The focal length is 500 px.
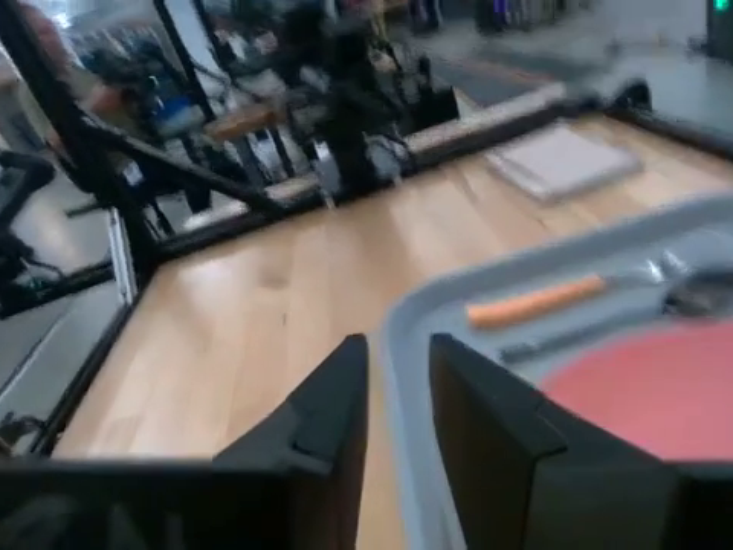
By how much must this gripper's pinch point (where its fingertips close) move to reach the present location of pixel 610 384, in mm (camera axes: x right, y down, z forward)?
(135, 46, 184)

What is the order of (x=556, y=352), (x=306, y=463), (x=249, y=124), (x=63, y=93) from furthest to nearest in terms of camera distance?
(x=249, y=124) > (x=63, y=93) > (x=556, y=352) > (x=306, y=463)

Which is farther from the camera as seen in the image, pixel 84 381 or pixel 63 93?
pixel 63 93

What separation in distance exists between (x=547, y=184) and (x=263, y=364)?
1.225 ft

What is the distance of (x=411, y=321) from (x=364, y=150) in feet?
1.289

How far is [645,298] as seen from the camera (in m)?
0.367

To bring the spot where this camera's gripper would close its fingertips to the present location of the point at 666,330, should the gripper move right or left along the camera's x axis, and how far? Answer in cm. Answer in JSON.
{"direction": "right", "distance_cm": 17.7}

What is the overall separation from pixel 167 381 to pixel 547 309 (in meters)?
0.365

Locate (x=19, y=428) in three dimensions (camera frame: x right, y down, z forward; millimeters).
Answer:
(-326, 144, 454)

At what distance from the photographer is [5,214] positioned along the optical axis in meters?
0.758

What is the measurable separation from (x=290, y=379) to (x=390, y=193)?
384 mm

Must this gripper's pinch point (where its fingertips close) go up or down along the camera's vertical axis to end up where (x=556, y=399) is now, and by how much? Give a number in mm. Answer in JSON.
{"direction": "down", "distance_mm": 55}

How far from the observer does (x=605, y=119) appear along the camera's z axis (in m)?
0.709

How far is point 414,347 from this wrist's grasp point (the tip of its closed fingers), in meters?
0.298

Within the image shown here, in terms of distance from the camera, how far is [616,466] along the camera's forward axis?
55 millimetres

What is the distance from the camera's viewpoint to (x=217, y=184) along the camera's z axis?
76.7cm

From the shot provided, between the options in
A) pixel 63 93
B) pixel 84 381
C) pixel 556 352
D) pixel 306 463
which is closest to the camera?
pixel 306 463

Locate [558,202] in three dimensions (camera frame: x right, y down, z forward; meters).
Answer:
(0.211, -0.080, 0.549)

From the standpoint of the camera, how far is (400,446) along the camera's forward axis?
29.0 cm

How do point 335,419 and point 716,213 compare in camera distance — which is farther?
point 716,213

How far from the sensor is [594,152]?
1.992 feet

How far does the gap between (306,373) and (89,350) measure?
0.339m

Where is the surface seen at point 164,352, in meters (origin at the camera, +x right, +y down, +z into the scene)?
(-0.225, 0.085, 0.545)

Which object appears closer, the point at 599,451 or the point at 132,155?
the point at 599,451

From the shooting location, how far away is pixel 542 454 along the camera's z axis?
61 mm

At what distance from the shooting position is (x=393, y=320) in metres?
0.421

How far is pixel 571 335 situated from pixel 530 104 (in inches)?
22.27
